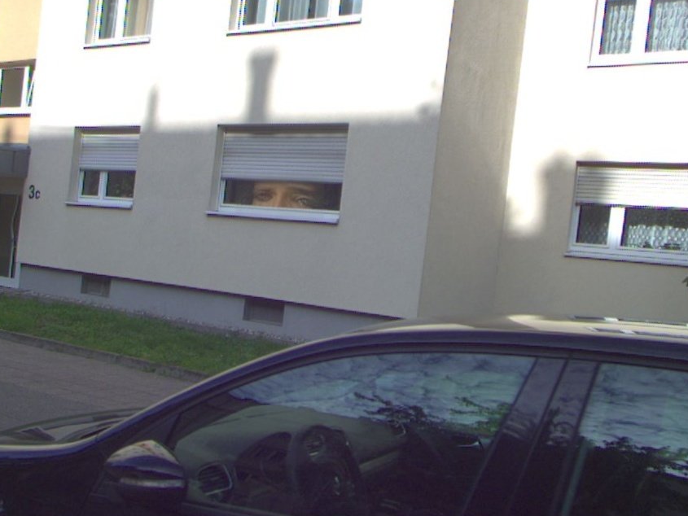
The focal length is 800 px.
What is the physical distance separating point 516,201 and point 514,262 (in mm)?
917

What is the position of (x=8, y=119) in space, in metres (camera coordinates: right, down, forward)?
(-6.87, -2.73, 16.43)

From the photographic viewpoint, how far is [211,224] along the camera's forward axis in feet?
41.9

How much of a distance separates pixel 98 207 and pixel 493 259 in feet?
22.8

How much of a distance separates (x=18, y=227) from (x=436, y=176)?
10.3 metres

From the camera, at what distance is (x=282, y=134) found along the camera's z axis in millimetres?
12331

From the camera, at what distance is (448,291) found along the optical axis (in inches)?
445

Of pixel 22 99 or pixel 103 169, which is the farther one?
pixel 22 99

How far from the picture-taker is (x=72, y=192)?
1478 centimetres

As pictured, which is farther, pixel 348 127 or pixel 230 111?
pixel 230 111

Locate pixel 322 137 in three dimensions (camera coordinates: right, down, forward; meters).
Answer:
(-0.32, -1.69, 11.90)

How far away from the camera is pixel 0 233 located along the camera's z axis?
1711cm

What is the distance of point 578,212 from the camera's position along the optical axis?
40.6 ft

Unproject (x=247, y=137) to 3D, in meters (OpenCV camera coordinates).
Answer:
(-1.52, -1.80, 12.71)

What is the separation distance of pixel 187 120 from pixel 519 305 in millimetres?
6064

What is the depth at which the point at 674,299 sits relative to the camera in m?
11.4

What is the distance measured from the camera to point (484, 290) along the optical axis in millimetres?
12362

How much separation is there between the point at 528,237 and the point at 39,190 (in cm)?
904

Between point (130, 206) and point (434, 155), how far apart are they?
5.72 meters

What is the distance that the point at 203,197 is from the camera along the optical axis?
12861 millimetres

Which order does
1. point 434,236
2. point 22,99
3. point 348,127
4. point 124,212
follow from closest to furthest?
point 434,236 < point 348,127 < point 124,212 < point 22,99

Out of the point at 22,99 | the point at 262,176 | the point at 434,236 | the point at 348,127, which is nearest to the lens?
the point at 434,236

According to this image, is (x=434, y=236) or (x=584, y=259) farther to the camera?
(x=584, y=259)
